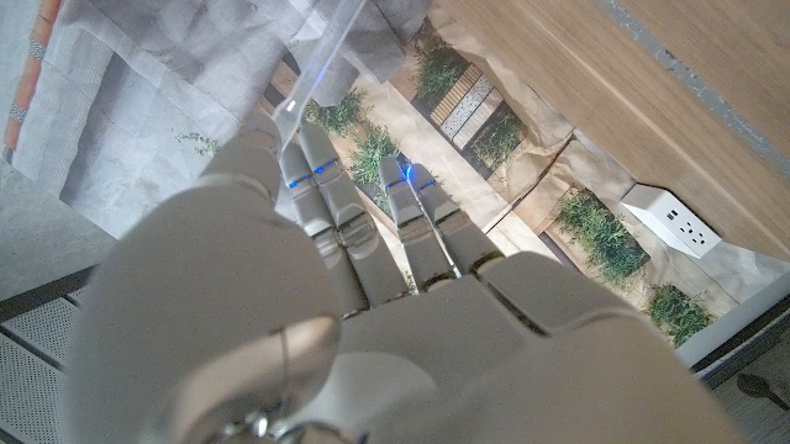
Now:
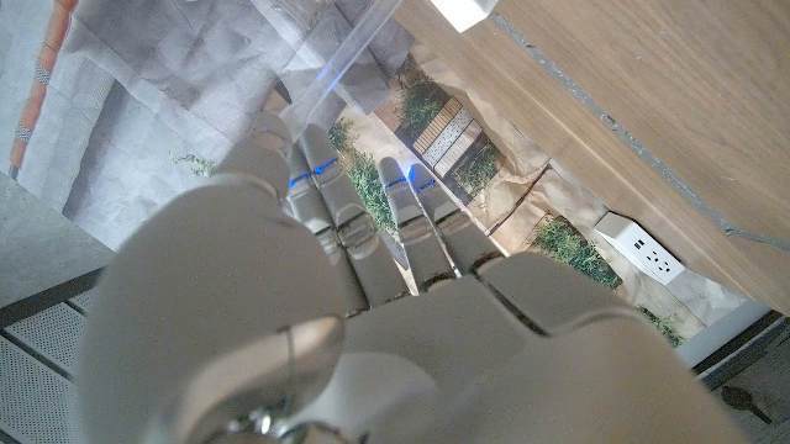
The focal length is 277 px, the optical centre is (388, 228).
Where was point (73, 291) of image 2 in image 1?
[72, 286]
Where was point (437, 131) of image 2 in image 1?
[456, 100]
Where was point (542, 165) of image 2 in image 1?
[566, 136]
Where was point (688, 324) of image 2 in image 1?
[719, 302]
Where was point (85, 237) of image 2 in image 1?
[84, 230]
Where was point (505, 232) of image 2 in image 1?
[527, 207]
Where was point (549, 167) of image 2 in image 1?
[574, 137]
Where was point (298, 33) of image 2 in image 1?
[307, 0]
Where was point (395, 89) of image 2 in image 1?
[412, 55]
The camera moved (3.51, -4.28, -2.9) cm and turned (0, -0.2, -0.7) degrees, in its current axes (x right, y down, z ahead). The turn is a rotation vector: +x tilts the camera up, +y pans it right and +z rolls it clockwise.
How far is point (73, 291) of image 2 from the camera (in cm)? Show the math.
Same point in image 1: (72, 286)
Lens distortion: small
Without the rotation = (72, 286) rotated by (0, 0.2, 0.7) degrees = (74, 282)
Shift in y = 282 − 291 = -9 px, too small to triangulate
Estimated depth ≈ 124.7 cm
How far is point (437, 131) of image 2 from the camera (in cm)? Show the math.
Same point in image 1: (456, 100)
Lens distortion: small, but non-square pixels can throw off triangulation
Estimated depth ≈ 55.5 cm
